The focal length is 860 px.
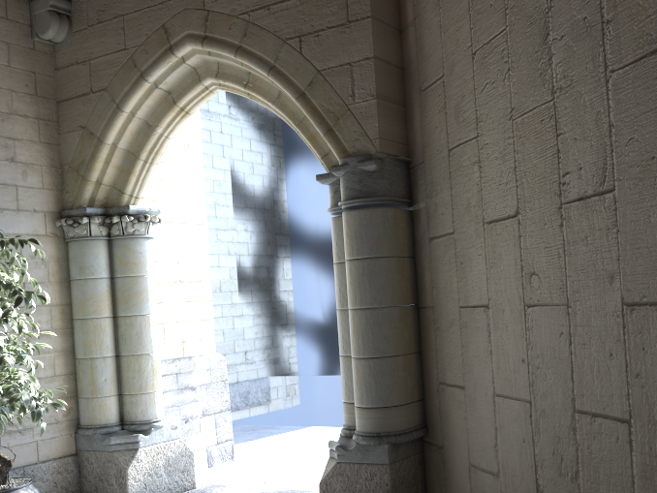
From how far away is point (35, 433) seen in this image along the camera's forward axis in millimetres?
4749

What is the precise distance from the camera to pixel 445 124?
3.77 m

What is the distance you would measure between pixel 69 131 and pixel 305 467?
2.62m

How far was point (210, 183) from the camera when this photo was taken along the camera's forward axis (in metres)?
9.36

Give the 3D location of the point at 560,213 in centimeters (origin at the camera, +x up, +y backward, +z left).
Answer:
(11, -282, -76)

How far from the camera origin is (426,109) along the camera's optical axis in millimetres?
3982

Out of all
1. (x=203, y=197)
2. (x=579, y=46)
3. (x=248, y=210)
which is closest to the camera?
(x=579, y=46)

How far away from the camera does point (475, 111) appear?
3.45 metres

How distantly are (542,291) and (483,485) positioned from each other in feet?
3.30

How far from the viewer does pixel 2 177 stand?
4763mm

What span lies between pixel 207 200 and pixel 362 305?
18.2 ft

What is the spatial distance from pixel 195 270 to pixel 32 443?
69.6 inches

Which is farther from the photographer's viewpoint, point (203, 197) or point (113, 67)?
point (203, 197)

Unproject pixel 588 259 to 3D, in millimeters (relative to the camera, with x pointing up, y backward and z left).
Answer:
(-40, -2656, -804)

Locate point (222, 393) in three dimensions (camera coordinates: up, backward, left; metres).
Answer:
(-1.06, -6.11, 0.76)

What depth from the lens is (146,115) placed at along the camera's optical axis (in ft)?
16.2

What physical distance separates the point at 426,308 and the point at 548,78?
4.91 ft

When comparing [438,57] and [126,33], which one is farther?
[126,33]

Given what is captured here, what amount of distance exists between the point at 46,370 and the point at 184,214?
160 cm

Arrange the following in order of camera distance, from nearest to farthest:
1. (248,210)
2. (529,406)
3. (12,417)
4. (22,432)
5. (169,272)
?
1. (529,406)
2. (12,417)
3. (22,432)
4. (169,272)
5. (248,210)

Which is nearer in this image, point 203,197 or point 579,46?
point 579,46

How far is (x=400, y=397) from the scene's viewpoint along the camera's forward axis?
13.0 feet

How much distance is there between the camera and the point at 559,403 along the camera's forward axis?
2857mm
